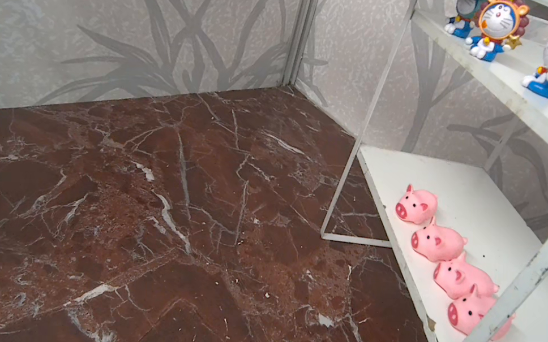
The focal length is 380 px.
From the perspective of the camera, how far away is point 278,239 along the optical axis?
0.573m

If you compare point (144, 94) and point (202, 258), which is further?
point (144, 94)

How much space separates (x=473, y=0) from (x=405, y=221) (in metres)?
0.209

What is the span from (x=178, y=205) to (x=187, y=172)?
7.8cm

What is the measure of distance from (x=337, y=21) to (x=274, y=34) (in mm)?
162

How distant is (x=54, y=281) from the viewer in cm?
44.6

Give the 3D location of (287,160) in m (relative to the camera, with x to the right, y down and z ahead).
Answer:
(0.026, -0.019, 0.735)

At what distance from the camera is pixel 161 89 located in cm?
87.6

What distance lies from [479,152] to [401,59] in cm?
24.2

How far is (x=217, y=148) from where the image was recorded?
0.711 metres

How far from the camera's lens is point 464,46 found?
1.043 ft

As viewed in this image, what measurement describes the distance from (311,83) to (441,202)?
2.076 ft

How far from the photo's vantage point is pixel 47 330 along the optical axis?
40.6cm

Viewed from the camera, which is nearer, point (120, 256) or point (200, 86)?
point (120, 256)

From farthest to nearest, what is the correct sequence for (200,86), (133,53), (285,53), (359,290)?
(285,53) → (200,86) → (133,53) → (359,290)

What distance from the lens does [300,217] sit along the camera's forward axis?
0.623 meters

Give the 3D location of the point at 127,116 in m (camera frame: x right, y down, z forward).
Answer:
(-0.270, -0.096, 0.723)

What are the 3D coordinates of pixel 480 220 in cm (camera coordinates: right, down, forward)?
(24.2, 5.4, 43.7)

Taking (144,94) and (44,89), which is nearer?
(44,89)

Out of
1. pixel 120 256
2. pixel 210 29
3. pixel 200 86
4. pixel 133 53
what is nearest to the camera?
pixel 120 256

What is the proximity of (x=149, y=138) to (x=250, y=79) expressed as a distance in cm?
39.1

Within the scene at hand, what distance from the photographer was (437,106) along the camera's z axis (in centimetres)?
74.7

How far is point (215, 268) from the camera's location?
0.507 metres
